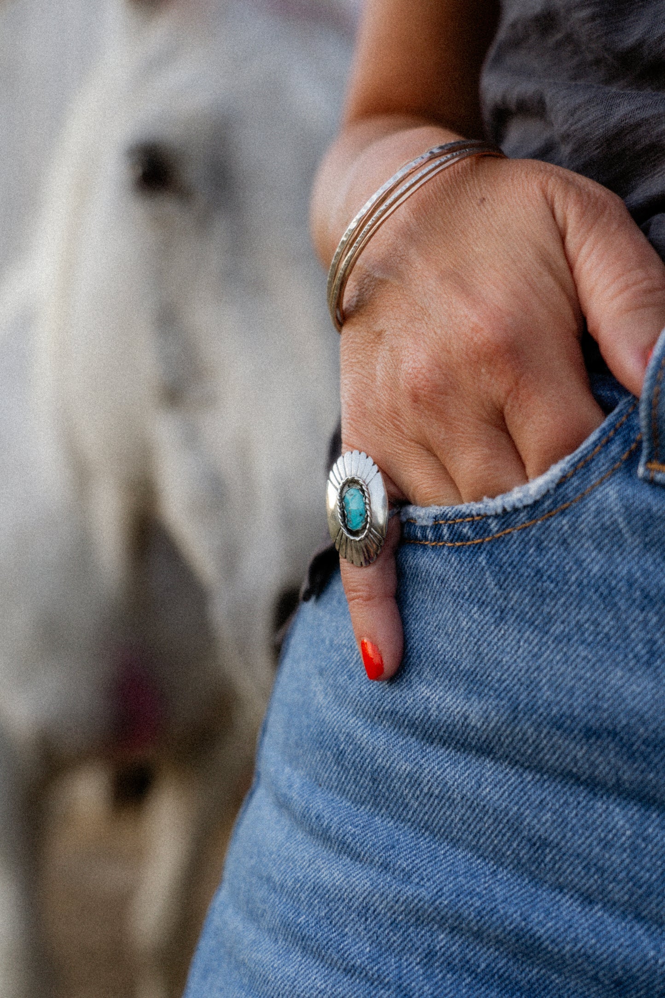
Physically, the shadowbox ring setting at (357,508) is about 3 cm in length.
The real-world distance between the hammered silver bangle at (387,209) and the shadowbox ring setting at (357,508) is approximately 8 cm.
Looking through the camera, the hammered silver bangle at (387,209) is about 35 cm away.
